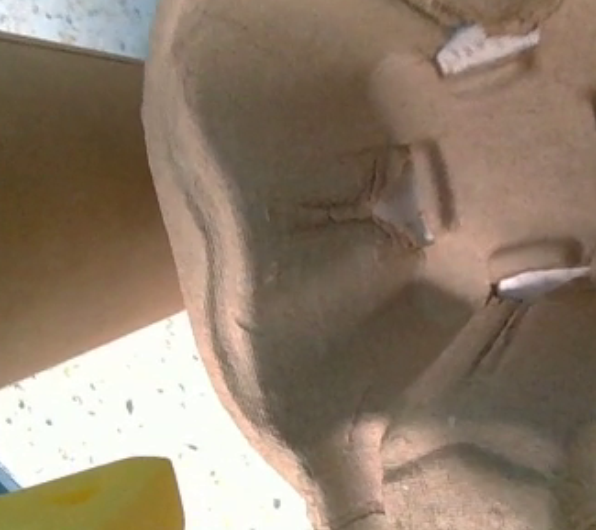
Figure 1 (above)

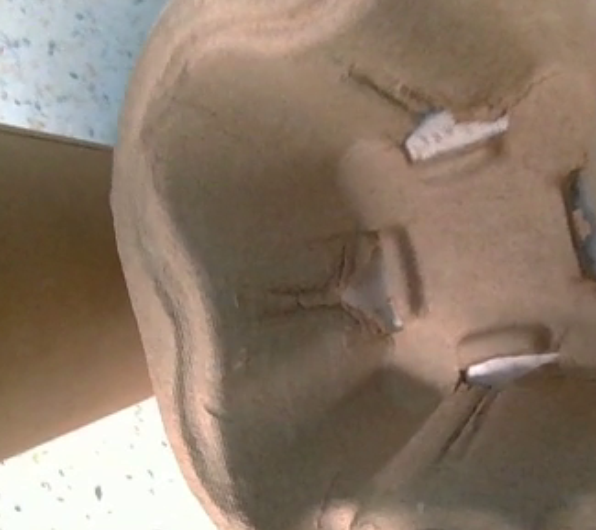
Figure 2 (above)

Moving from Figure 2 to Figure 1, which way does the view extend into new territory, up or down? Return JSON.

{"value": "down"}

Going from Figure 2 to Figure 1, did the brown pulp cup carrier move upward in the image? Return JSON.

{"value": "yes"}

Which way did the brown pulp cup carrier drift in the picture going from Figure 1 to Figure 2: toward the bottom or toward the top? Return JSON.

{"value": "toward the bottom"}

